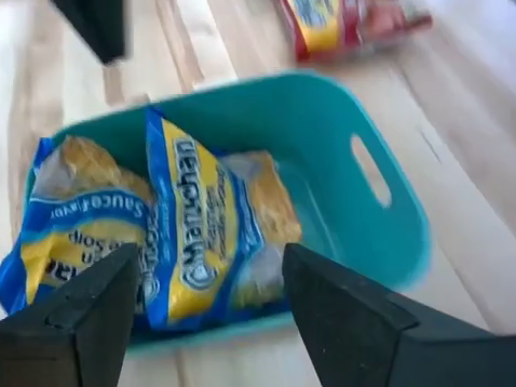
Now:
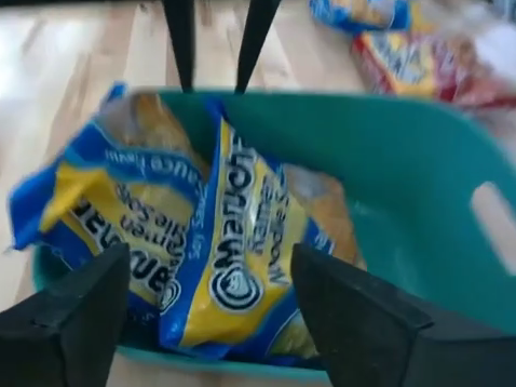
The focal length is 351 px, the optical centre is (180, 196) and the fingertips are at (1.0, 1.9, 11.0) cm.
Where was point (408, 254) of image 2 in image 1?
[323, 197]
